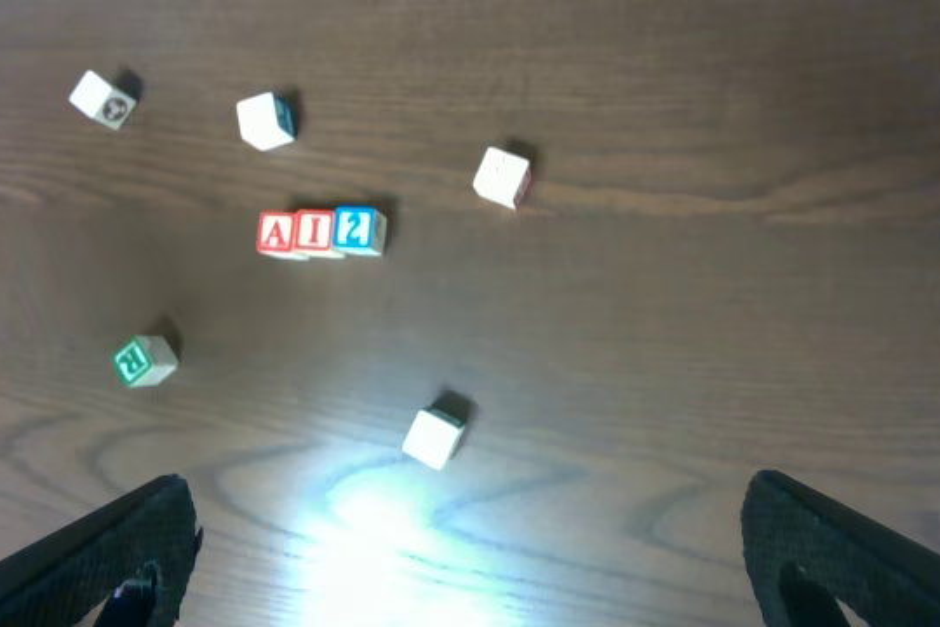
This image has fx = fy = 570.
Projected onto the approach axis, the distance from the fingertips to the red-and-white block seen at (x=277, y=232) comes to 33.1 centimetres.
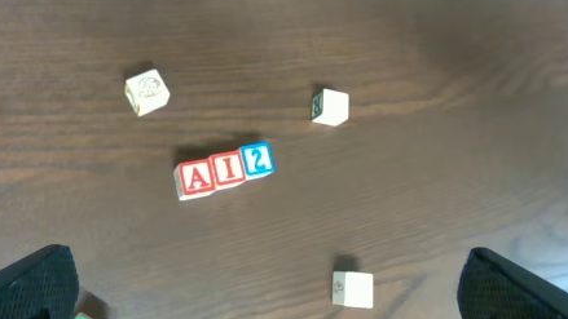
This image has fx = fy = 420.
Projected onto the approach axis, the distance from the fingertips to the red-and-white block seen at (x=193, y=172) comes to 24.7 centimetres.
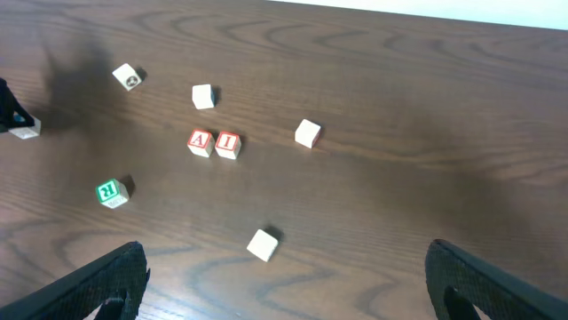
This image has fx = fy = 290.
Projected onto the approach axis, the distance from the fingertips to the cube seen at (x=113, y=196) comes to 28.4 centimetres.
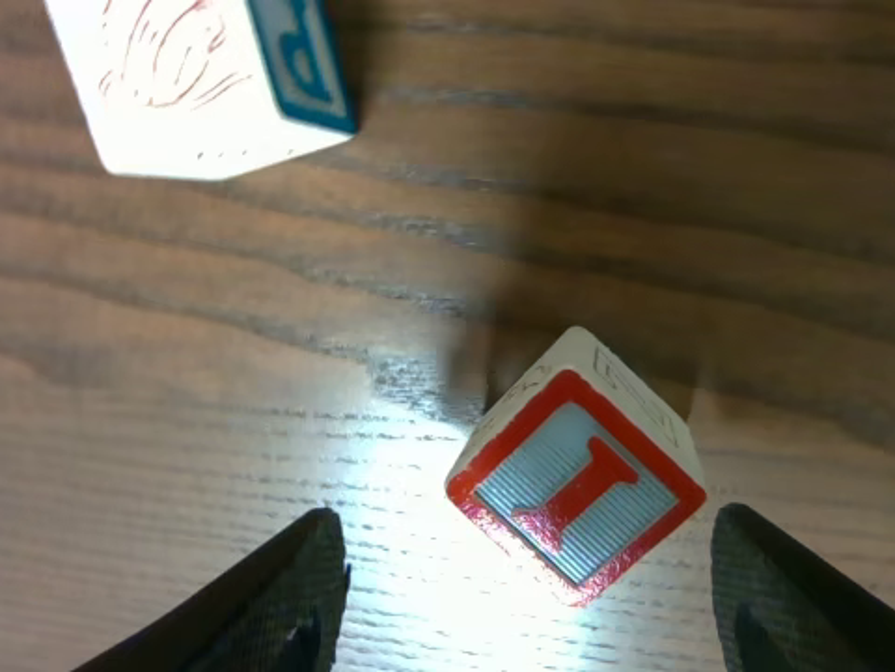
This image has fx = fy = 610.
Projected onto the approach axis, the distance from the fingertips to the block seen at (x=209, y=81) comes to 2.2 centimetres.
